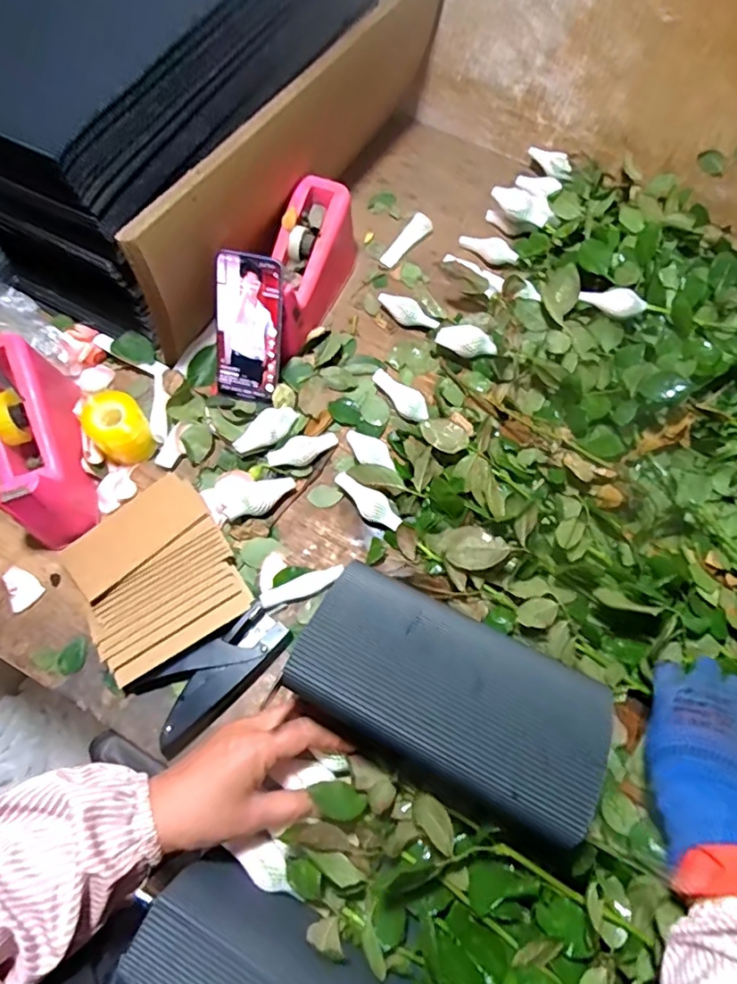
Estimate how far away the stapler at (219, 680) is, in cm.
54.1
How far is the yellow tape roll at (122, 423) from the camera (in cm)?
61.1
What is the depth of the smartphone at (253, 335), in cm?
61.9
